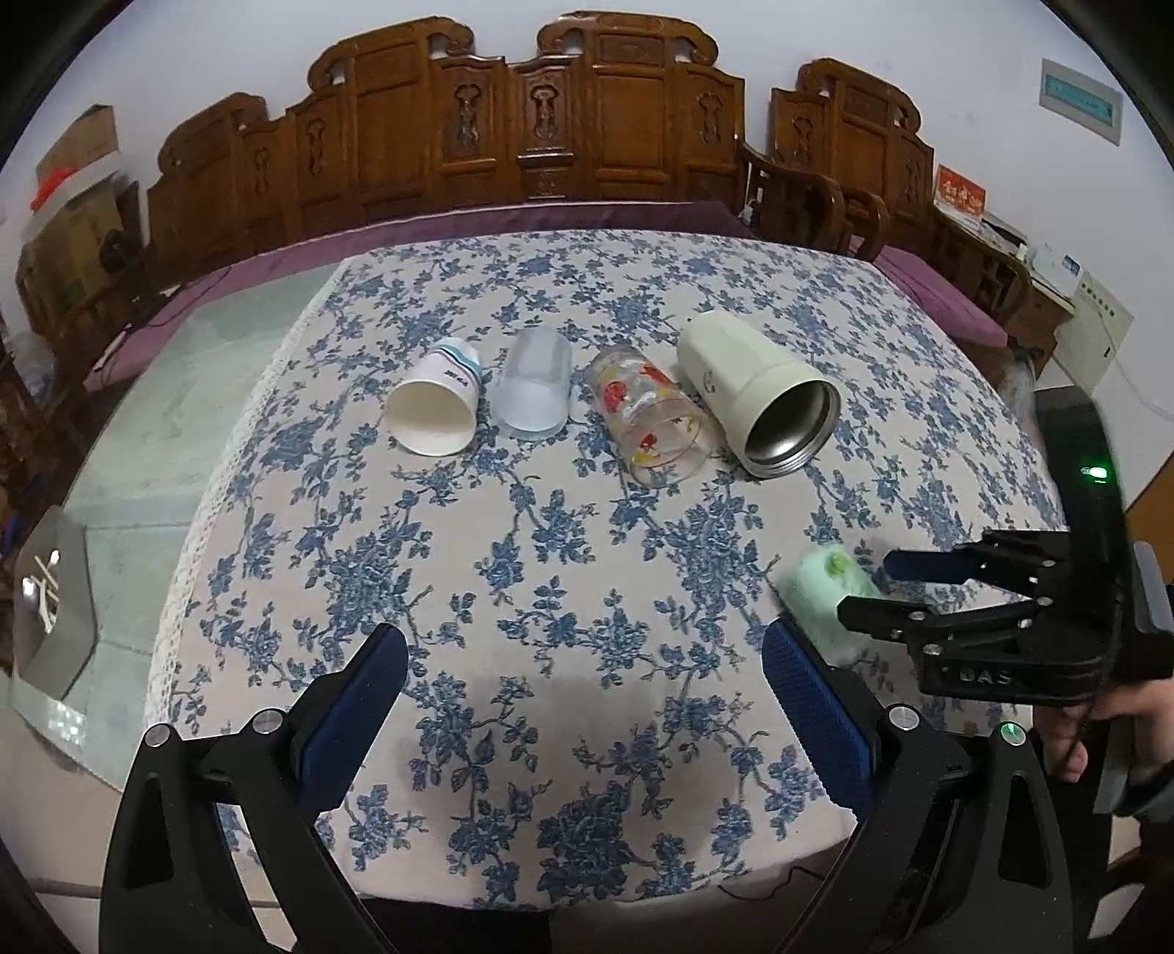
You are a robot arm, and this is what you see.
What is the Euclidean distance between the frosted cup seen at (534, 386) and the table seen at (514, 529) (centimetres)?
About 11.1 cm
At what distance from the camera does the green cup seen at (826, 599) appear (centimetres)?
About 22.4 cm
How far is the cream steel tumbler seen at (760, 397) from the green cup seen at (826, 599) (centimetres)?
About 13.6 cm
Compute the depth of the cream steel tumbler in camera coordinates. Give it in centimetres.
About 27.7 cm
Tell me the distance from the viewpoint to the white paper cup seen at (437, 401). Give it in centimetres.
About 30.8 cm
